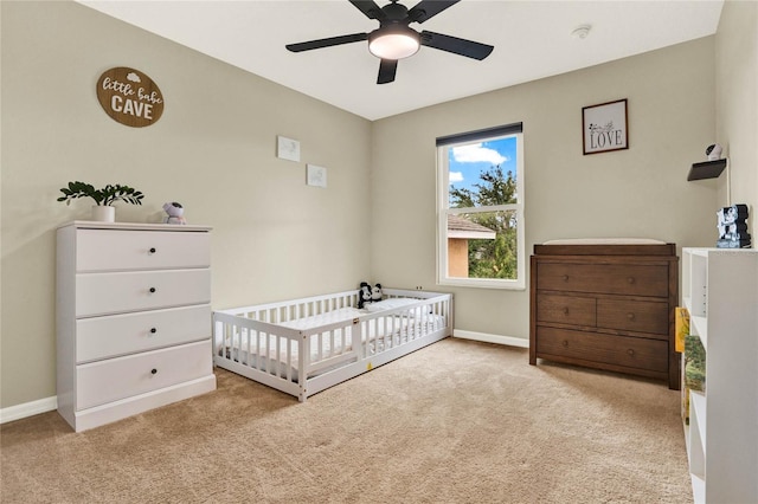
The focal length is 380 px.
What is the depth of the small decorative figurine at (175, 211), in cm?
259.0
